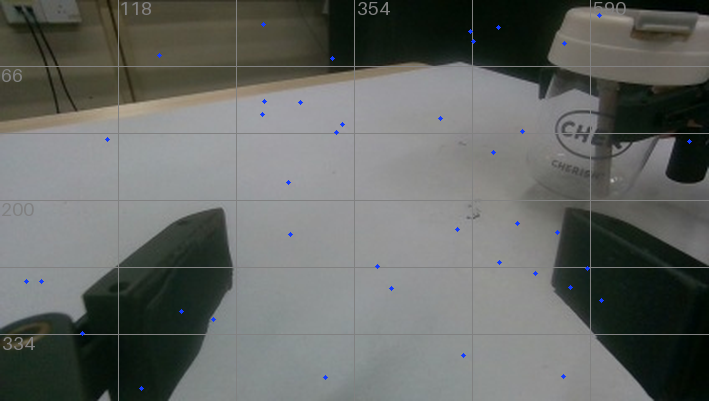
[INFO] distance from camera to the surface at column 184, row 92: 151.6 cm
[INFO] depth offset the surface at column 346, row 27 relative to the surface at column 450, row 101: 109.8 cm
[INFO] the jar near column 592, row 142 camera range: 22.4 cm
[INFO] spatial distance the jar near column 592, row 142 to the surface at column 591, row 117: 1.6 cm
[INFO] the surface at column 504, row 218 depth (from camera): 26.7 cm
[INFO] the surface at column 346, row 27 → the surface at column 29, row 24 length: 108.7 cm
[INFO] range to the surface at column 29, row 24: 107.2 cm
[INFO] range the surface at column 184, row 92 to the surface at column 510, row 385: 165.5 cm
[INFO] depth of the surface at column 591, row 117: 21.9 cm
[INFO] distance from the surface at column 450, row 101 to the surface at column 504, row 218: 26.3 cm
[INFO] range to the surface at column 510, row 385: 15.9 cm
